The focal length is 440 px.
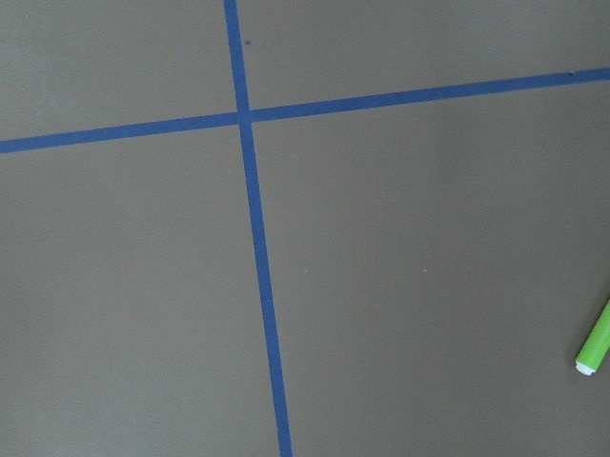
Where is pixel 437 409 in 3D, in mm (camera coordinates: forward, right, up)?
(365, 109, -148)

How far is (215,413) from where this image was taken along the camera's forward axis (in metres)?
0.365

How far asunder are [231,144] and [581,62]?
29.3 centimetres

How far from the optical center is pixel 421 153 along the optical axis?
0.360 m

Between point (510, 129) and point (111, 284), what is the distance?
34.9cm

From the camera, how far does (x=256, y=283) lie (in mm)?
362

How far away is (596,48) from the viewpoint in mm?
358

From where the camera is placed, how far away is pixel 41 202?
36.1cm

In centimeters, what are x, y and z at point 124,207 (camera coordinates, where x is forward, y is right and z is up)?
(36.1, -14.7, 1.9)

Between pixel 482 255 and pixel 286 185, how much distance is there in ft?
0.559

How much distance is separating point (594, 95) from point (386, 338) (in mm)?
261

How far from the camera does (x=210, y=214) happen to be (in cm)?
36.1

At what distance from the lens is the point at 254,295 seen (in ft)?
1.189

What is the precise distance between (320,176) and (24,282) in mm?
258

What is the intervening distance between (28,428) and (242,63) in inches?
13.79

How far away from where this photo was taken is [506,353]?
1.194 ft

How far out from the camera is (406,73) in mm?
358

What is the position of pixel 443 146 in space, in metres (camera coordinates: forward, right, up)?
(0.360, 0.113, 0.069)
